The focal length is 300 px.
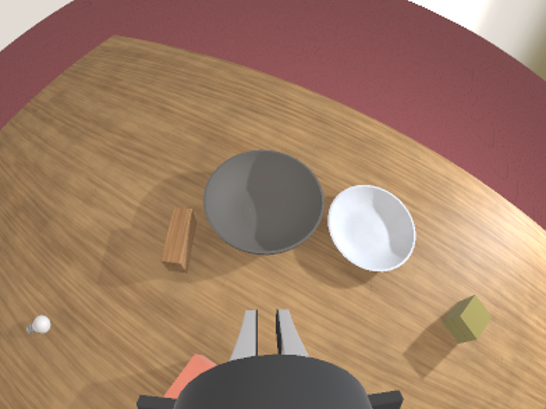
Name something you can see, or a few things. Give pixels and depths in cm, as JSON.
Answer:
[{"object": "bulb", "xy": [39, 324], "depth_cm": 28.8}, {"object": "cube", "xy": [467, 319], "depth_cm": 31.4}, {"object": "block", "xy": [178, 239], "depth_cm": 34.9}, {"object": "bowl", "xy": [263, 202], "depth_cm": 42.3}]

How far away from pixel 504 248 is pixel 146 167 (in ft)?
2.03

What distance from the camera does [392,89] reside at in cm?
200.2

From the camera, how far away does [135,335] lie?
32.1 cm

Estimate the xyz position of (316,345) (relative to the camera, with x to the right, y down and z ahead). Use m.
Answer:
(0.055, 0.168, 0.333)

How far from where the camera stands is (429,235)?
419 mm

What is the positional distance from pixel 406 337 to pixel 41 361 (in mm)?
495

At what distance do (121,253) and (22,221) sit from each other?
217 mm

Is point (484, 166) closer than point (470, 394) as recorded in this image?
No

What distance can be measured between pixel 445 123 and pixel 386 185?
6.100 feet

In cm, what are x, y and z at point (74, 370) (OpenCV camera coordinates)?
(-25.3, 21.0, 28.6)

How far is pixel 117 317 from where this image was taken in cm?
32.9

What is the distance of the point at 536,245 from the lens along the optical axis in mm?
428

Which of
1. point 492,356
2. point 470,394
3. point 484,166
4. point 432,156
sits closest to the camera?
point 470,394

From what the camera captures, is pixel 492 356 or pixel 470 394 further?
pixel 492 356

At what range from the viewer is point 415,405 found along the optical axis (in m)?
0.30

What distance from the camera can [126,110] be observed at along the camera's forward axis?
0.52 meters

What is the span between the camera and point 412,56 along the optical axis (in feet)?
7.62
